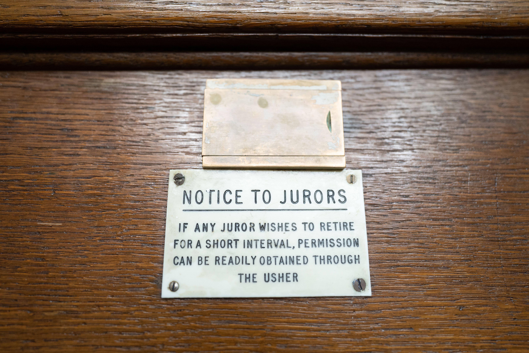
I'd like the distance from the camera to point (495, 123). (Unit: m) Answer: Point (495, 123) sits about 0.219 m away.
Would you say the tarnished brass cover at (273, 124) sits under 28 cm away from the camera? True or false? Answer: True
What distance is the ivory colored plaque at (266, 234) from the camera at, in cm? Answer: About 19.5 cm.
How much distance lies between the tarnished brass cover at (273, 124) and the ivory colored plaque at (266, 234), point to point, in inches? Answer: Somewhere around 2.4 in.
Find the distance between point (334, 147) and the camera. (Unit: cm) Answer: Roughly 20.6 cm.
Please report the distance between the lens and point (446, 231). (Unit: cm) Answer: It's 20.2 cm away.
